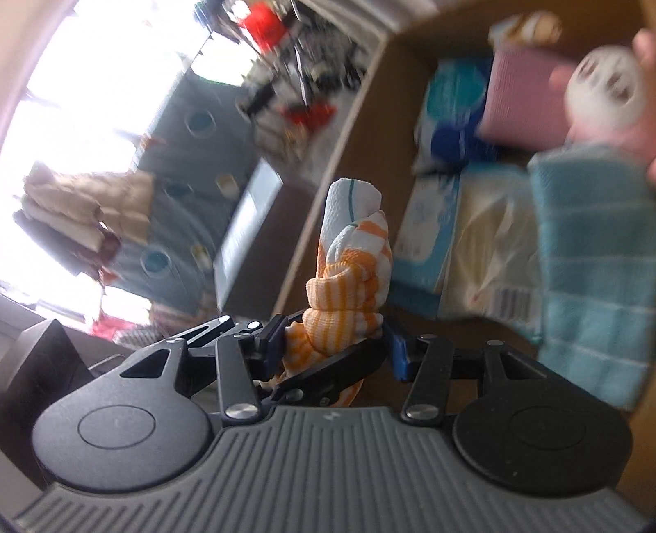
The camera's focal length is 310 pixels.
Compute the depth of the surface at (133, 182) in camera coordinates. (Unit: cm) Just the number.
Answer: 167.7
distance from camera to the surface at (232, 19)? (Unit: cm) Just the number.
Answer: 171.3
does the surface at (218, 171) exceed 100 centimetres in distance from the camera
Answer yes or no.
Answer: yes
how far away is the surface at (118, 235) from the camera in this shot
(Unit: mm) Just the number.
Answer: 1569
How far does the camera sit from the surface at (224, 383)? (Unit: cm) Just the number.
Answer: 6.9
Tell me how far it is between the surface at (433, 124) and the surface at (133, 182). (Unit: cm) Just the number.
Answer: 202.3
